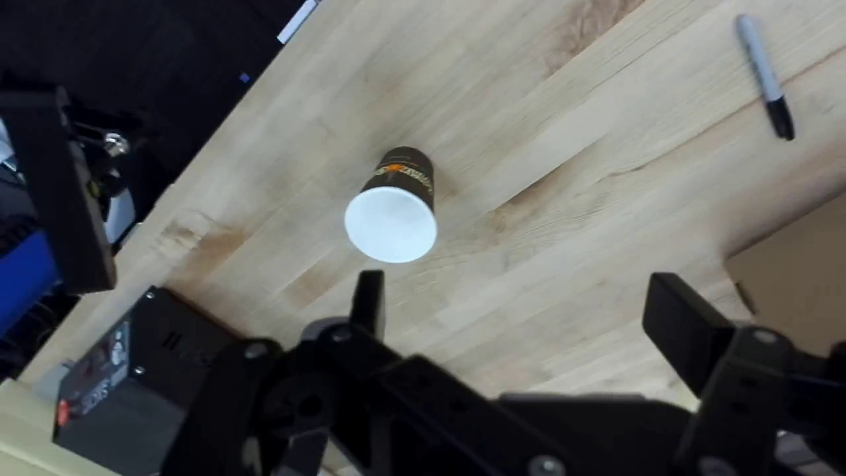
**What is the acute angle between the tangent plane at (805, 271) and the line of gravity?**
around 8°

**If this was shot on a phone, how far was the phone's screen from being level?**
around 38°

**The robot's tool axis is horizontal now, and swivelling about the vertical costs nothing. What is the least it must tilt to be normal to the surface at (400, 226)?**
around 88°

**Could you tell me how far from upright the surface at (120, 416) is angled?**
around 87°

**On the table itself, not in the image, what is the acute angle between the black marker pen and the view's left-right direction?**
around 53°

